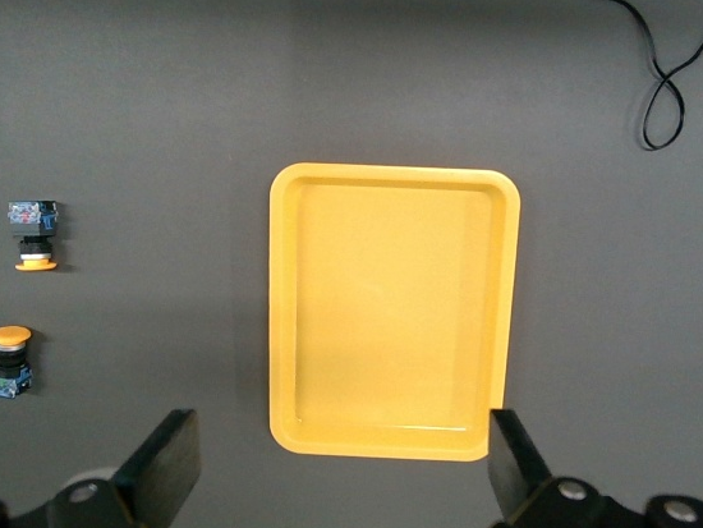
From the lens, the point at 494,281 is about 54.1 centimetres away.
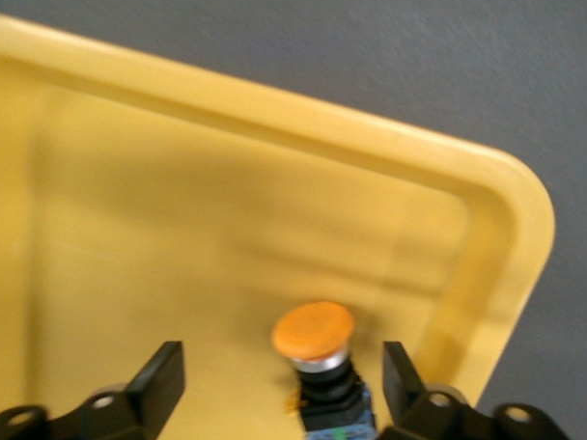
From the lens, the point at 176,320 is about 20.5 centimetres away.
